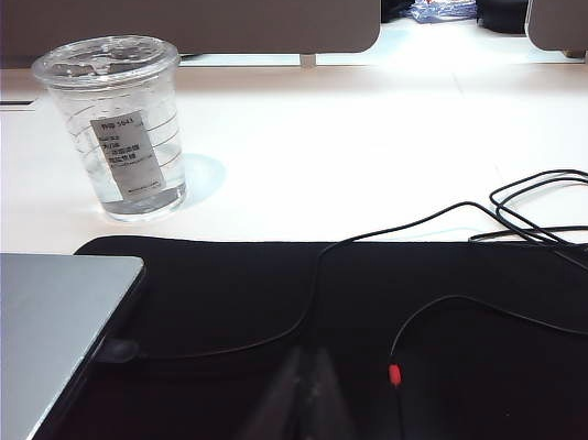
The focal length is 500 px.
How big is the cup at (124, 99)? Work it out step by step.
Actual span ≈ 13.9 cm
Opposite edges: (92, 38), (179, 204)
Apparent span = √((179 − 92)² + (204 − 38)²) = 187 px
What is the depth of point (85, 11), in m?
0.659
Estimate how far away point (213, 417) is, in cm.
24.1
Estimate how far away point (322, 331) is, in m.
0.287
